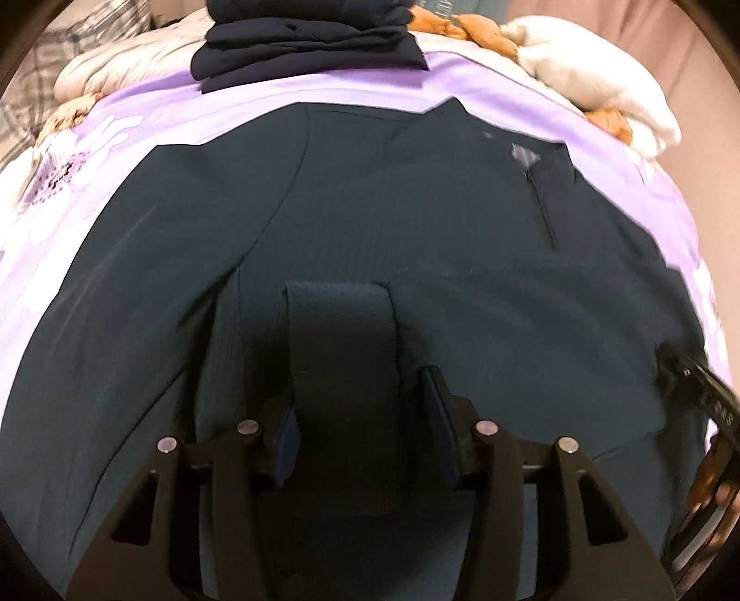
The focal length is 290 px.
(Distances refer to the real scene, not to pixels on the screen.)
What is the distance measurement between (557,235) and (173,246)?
10.53 inches

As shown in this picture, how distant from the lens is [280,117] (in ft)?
0.625

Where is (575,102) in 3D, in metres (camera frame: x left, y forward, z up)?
(-0.439, 0.370, 0.427)

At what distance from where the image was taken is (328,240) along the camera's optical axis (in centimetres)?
14.1

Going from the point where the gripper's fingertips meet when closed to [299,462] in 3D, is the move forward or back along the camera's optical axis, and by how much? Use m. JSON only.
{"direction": "back", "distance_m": 0.036}

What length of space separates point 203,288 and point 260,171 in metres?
0.087

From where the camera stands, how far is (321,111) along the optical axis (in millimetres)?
205

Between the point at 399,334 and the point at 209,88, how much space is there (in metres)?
0.384

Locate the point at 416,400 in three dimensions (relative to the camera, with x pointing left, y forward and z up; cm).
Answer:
(-1.9, 11.2, -4.1)

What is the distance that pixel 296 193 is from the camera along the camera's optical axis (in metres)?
0.152

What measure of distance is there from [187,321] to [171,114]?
30.1cm

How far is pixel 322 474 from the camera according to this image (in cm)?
9.4

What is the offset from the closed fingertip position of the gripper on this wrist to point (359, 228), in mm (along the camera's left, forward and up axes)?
(6, 19, 74)

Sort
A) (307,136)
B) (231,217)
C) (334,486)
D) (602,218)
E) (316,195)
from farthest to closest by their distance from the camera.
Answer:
(602,218)
(307,136)
(316,195)
(231,217)
(334,486)

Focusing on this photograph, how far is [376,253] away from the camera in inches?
5.67

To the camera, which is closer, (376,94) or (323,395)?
(323,395)

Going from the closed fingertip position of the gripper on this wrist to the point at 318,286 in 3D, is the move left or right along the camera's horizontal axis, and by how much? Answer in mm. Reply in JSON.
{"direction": "left", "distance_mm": 22}

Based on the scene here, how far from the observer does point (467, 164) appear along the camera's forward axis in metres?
0.206

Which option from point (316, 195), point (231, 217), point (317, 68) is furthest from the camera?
point (317, 68)

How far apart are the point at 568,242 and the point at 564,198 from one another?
66 mm

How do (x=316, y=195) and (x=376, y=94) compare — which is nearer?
(x=316, y=195)

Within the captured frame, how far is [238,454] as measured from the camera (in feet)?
0.204

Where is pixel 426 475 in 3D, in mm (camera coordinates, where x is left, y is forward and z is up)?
(-23, 100, -71)

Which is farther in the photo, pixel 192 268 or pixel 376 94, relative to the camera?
pixel 376 94

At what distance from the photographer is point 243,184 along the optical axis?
14.4 centimetres

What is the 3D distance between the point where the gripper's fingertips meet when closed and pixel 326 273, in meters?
0.052

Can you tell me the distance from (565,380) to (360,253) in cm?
13.1
